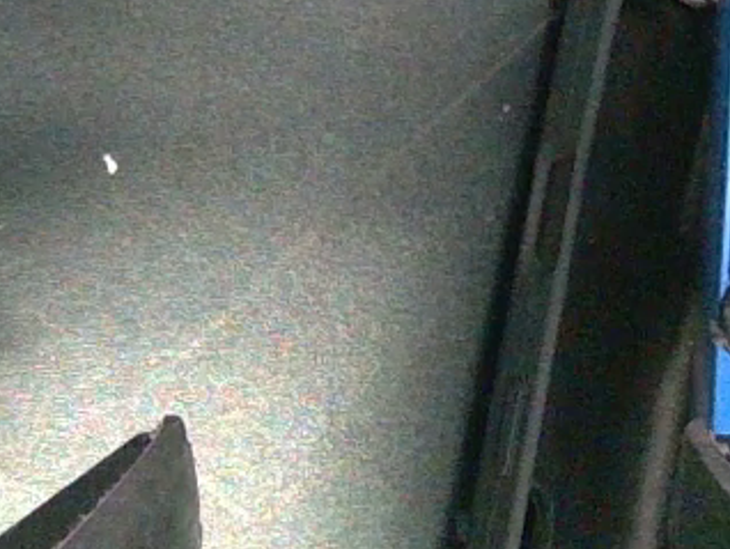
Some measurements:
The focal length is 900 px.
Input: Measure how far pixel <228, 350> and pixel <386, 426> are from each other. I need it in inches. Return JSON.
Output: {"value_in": 1.5}
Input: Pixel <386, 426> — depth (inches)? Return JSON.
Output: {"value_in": 6.4}
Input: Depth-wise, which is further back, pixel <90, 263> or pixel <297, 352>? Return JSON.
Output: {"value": "pixel <297, 352>"}
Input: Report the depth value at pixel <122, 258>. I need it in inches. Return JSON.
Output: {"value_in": 4.9}
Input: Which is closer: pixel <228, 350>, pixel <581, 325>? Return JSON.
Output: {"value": "pixel <228, 350>"}
